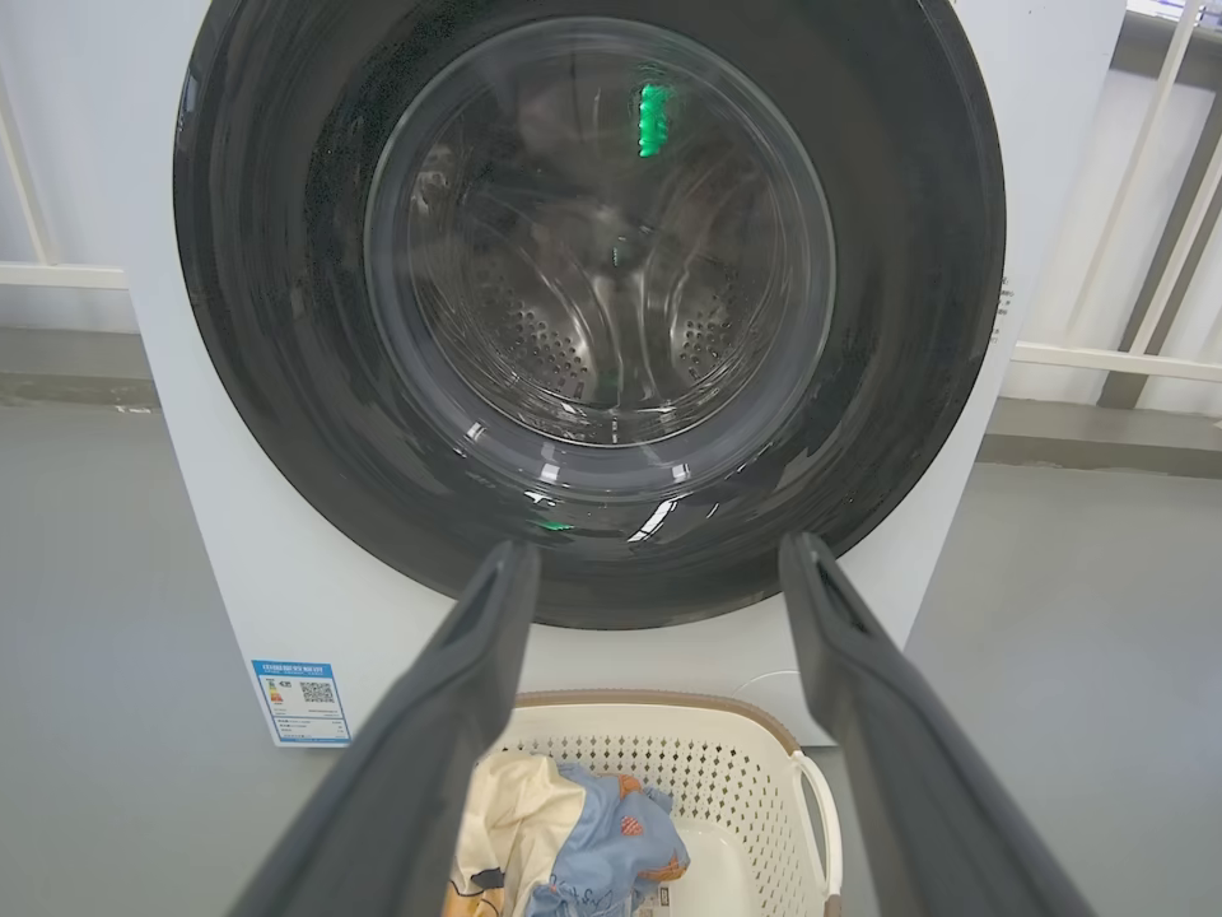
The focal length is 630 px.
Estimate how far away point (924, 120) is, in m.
0.320
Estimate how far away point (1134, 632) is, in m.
0.844
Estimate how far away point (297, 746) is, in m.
0.582
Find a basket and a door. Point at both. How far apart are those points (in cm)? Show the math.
Basket: pixel (679, 752), depth ≈ 53.4 cm
Door: pixel (920, 256), depth ≈ 35.8 cm
Difference in the image plane ≈ 39.2 cm
Depth difference = 53.4 - 35.8 = 17.6 cm
Distance = √(difference in the image plane² + depth difference²) = √(39.2² + 17.6²) = 43.0 cm
